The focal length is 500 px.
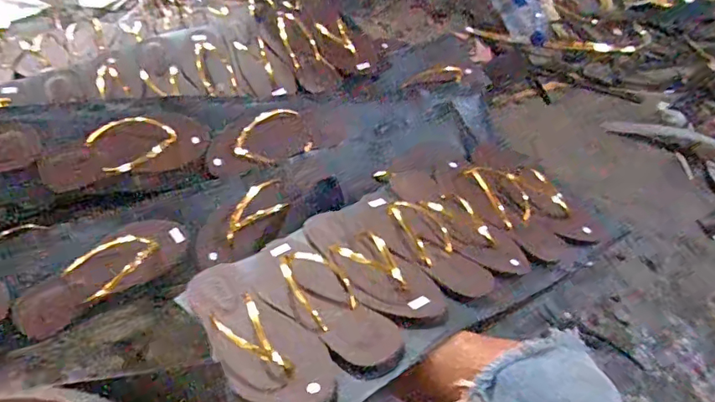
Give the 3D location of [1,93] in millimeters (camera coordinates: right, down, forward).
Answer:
(-602, -182, 851)

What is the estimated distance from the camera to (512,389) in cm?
47.0

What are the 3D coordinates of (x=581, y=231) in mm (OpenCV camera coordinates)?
(343, 47, 771)

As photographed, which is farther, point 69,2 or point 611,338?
point 69,2

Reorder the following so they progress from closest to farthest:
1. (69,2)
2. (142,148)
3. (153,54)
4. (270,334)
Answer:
(270,334) → (142,148) → (153,54) → (69,2)

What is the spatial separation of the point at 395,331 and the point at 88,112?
623 millimetres

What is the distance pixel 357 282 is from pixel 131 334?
0.329 m

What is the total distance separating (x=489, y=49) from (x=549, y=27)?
13.7 centimetres

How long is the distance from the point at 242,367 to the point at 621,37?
117.6cm

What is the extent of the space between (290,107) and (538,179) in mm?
434

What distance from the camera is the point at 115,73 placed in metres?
0.856

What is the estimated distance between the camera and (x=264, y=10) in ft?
3.422

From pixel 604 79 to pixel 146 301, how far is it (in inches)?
40.68

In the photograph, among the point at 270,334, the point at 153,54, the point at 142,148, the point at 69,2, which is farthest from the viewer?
the point at 69,2

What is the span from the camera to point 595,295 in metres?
0.765

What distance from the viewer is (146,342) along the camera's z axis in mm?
688

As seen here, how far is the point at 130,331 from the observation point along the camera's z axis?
0.691 meters

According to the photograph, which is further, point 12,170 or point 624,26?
point 624,26

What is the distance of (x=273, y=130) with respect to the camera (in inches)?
34.31

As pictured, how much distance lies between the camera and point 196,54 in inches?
35.49

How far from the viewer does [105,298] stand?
28.06 inches

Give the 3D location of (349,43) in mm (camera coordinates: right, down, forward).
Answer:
(-15, -296, 944)

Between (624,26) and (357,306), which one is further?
(624,26)
